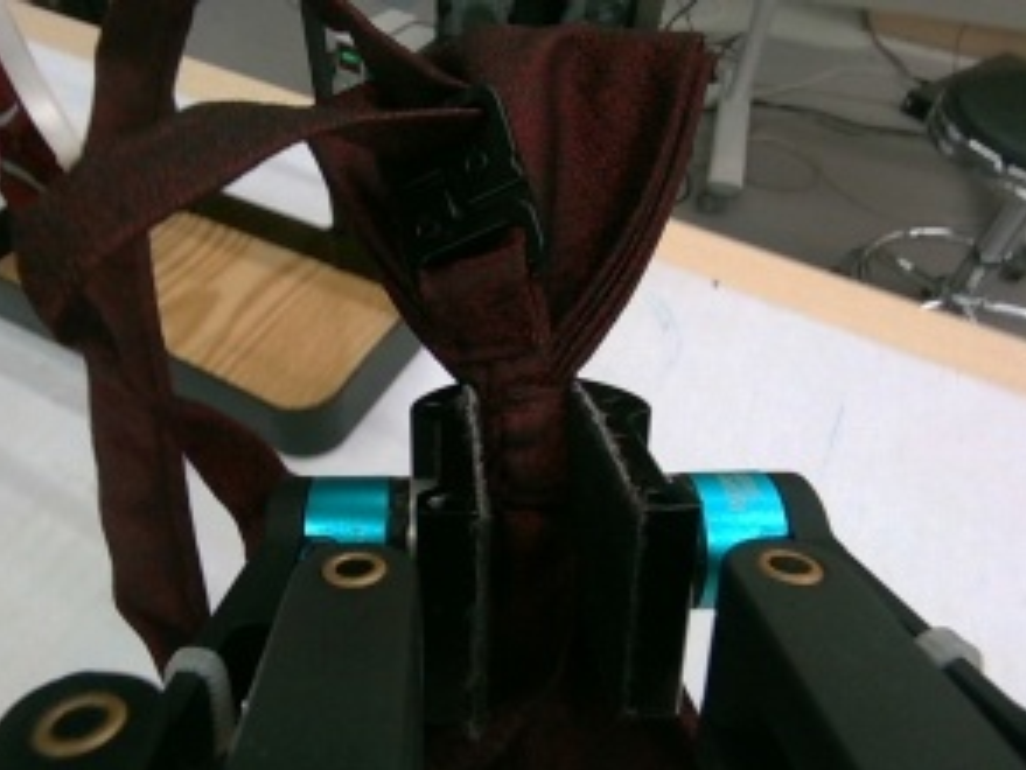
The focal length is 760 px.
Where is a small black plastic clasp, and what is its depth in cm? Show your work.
Location: (467, 201)
Opposite edges: (403, 185), (525, 175)
Size in pixels = √((525 − 403)² + (185 − 175)²) = 122 px
Physical size ≈ 1.5 cm
Depth = focal length × physical size / size in pixels = 760 × 1.5 / 122 = 9.3 cm
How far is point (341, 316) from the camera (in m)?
0.334
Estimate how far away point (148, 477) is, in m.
0.100
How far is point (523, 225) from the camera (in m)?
0.093
